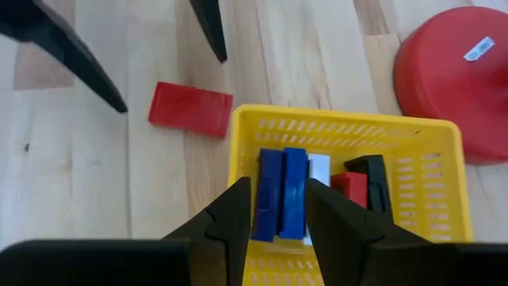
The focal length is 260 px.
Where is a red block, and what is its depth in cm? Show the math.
Pixel: (189, 108)
Opposite edges: (186, 130), (194, 88)
Span in the image = √((194 − 186)² + (130 − 88)²) = 43 px
Physical span ≈ 3.4 cm
Distance from the camera = focal length × physical span / span in the image = 260 × 3.4 / 43 = 20.6 cm
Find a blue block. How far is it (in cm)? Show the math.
Pixel: (271, 156)
Opposite edges: (263, 241), (272, 150)
Span in the image = √((272 − 263)² + (241 − 150)²) = 91 px
Physical span ≈ 6.1 cm
Distance from the camera = focal length × physical span / span in the image = 260 × 6.1 / 91 = 17.4 cm
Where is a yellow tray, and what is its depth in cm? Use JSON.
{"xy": [417, 143], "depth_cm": 19.5}
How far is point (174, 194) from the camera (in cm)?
20.4
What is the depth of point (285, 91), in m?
0.231
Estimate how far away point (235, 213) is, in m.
0.073
